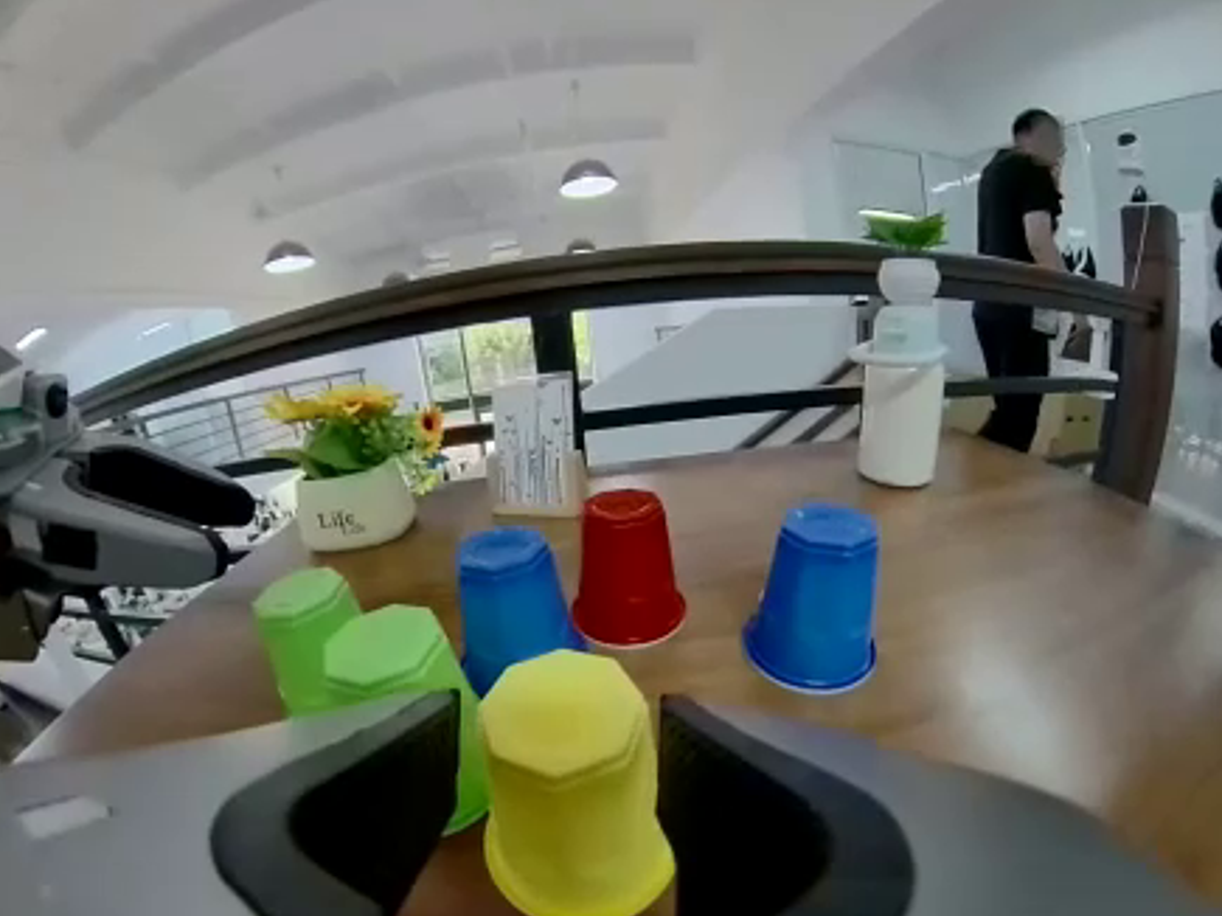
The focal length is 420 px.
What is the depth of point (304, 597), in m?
0.183
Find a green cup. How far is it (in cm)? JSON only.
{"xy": [389, 650], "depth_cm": 14.1}
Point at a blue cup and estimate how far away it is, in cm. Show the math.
Location: (515, 611)
Edges: (463, 620), (561, 585)
Span in the image = √((561 - 463)² + (620 - 585)²) = 104 px
Actual span ≈ 5.1 cm
Distance = focal length × actual span / span in the image = 420 × 5.1 / 104 = 20.6 cm
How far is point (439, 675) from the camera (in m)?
0.142
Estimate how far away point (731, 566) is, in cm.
30.1
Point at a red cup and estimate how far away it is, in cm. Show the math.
Location: (627, 605)
Edges: (582, 568), (672, 568)
Span in the image = 672 - 582 = 90 px
Actual span ≈ 5.2 cm
Distance = focal length × actual span / span in the image = 420 × 5.2 / 90 = 24.3 cm
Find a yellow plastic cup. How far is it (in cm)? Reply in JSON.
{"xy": [577, 849], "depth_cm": 10.2}
